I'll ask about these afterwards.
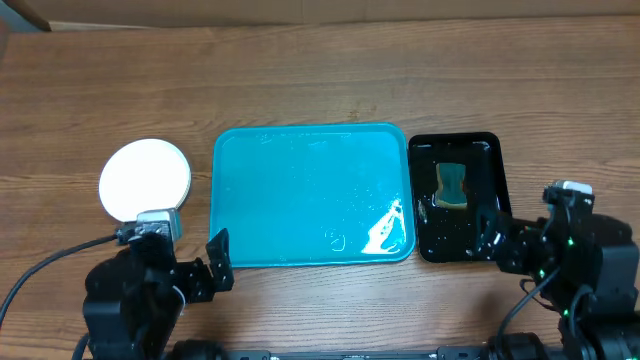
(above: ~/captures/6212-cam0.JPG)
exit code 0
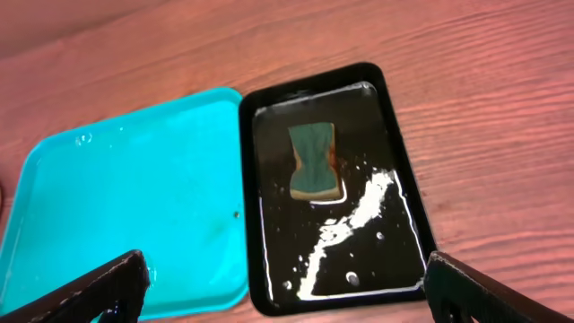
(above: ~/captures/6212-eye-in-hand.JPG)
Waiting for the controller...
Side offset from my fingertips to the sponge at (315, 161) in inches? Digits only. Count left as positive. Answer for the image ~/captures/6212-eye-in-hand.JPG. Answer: -1.4
